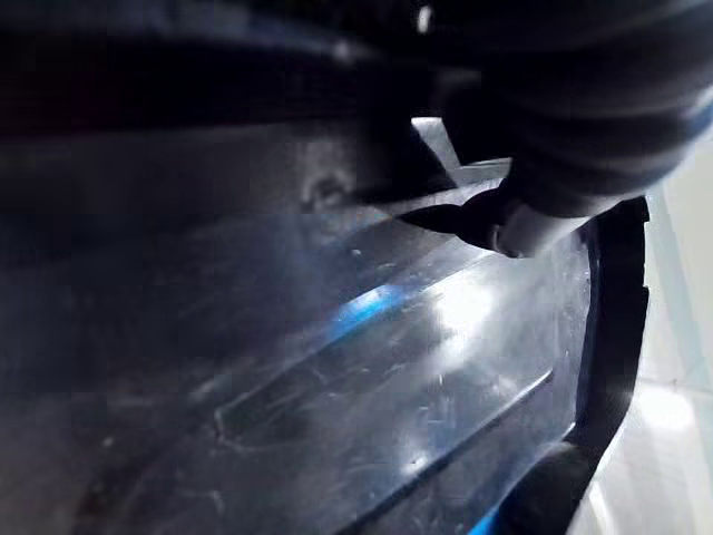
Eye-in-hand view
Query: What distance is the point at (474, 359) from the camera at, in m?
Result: 0.140 meters
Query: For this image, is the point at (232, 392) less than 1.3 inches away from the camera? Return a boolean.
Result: False
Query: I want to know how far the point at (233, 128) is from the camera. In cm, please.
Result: 7.3 centimeters
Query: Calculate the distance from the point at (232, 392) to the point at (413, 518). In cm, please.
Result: 9.1 centimeters
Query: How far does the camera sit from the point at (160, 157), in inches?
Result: 2.6 inches
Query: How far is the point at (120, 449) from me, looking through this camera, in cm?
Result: 7.0 centimeters
